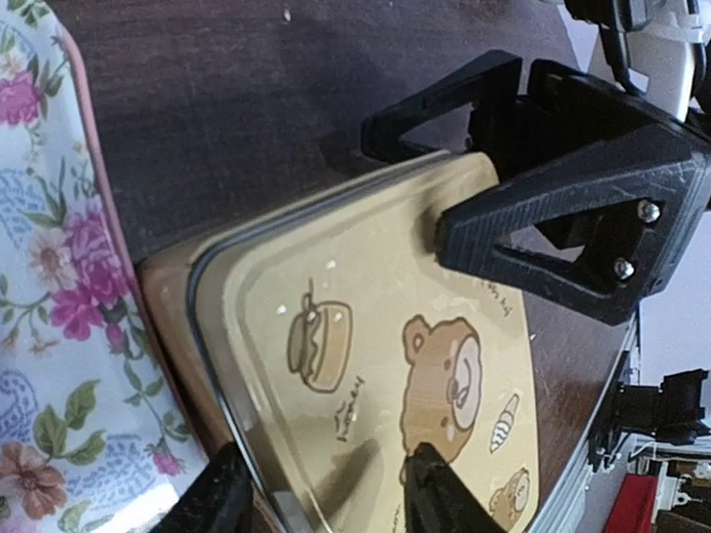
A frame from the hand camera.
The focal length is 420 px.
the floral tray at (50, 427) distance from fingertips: 0.078m
